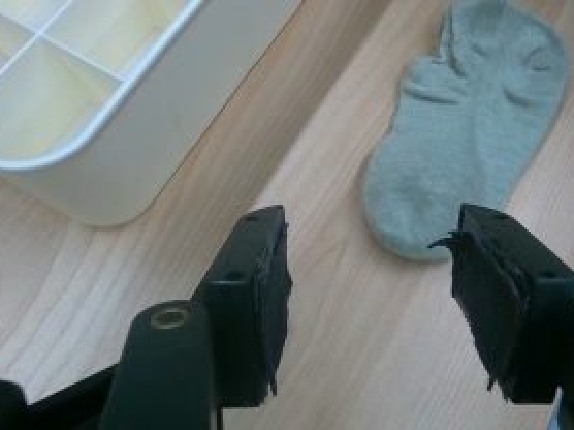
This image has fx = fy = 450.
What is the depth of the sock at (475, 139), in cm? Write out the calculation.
Physical size ≈ 7.7 cm
Endpoints: (399, 97), (524, 166)
Size in pixels = √((524 − 399)² + (166 − 97)²) = 143 px
Distance = focal length × physical size ÷ size in pixels = 450 × 7.7 ÷ 143 = 24.2 cm
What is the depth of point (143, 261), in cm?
21.1
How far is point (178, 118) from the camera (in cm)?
19.6
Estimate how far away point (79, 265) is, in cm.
20.8
